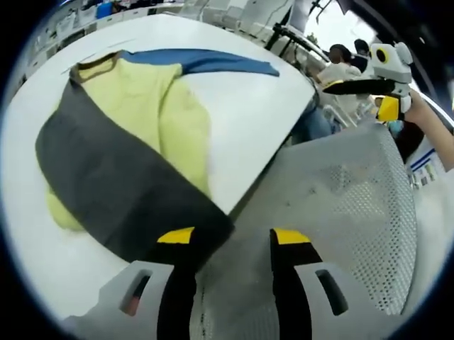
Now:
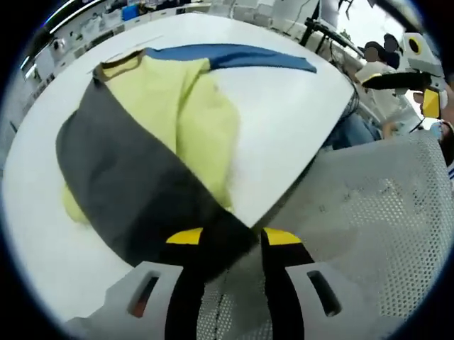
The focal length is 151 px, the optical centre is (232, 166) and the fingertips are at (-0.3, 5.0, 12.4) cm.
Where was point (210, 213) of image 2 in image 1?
[199, 211]
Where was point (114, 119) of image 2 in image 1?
[96, 121]
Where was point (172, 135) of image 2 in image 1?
[156, 136]
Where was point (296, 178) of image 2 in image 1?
[260, 171]
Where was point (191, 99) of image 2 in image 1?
[167, 103]
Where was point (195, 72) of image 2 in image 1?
[170, 77]
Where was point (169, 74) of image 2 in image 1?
[144, 78]
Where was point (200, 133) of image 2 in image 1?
[179, 134]
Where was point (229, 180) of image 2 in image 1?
[205, 176]
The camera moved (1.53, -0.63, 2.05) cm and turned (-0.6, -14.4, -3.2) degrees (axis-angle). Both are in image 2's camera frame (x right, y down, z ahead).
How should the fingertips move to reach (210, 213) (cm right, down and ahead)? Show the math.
Match in image 1: (199, 211)
Lens distortion: too large to triangulate
Depth ≈ 11.6 cm
Right of the camera = (x − centre x) × depth / focal length = (210 − 232) × 11.6 / 151 = -1.7 cm
Down from the camera = (y − centre y) × depth / focal length = (213 − 166) × 11.6 / 151 = 3.6 cm
Offset = (right, down, depth) − fingertips = (-1.7, 3.6, 11.6) − (-0.3, 5.0, 12.4) = (-1.4, -1.4, -0.8) cm
Between the fingers? maybe
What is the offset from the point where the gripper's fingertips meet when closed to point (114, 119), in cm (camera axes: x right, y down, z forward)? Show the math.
Match in image 1: (96, 121)
Lens distortion: too large to triangulate
Depth ≈ 14.7 cm
Right of the camera ≈ -15.7 cm
Down from the camera ≈ -6.3 cm
Offset = (right, down, depth) − fingertips = (-15.7, -6.3, 14.7) − (-0.3, 5.0, 12.4) = (-15.4, -11.3, 2.3) cm
Between the fingers? no
